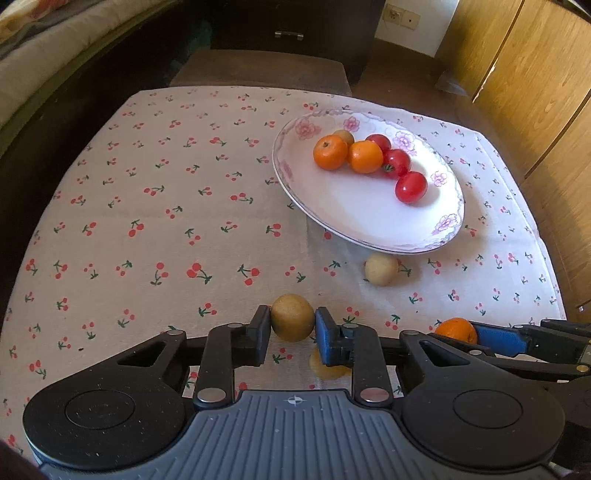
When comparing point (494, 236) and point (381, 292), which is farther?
point (494, 236)

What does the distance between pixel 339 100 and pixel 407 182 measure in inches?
7.20

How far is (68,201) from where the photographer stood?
0.647 feet

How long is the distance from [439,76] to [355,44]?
586 millimetres

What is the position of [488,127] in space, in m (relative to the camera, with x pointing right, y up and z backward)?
(0.700, 0.450, -0.741)

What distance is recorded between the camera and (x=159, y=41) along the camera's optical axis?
40.4 centimetres

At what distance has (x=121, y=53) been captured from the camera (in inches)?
11.53

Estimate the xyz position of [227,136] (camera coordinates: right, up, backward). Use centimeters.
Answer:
(-7.3, 12.7, -27.6)

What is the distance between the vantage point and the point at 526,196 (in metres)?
0.605

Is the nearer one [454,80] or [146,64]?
[146,64]

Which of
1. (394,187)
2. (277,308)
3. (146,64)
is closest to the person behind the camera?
(277,308)

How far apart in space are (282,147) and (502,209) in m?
0.286

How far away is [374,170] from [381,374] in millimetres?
220

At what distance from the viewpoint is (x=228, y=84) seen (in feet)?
1.103

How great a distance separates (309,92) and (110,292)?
0.344 m

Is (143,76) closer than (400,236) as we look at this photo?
No

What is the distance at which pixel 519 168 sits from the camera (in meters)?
0.621

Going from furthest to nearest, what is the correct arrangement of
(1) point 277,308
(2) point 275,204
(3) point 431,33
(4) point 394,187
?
1. (3) point 431,33
2. (4) point 394,187
3. (2) point 275,204
4. (1) point 277,308

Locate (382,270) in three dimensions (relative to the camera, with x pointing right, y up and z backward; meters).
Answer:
(0.064, -0.013, -0.196)

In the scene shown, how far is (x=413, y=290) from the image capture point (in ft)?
0.695

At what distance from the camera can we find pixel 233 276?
196 millimetres

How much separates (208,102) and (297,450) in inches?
14.52

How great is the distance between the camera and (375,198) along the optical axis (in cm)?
24.8
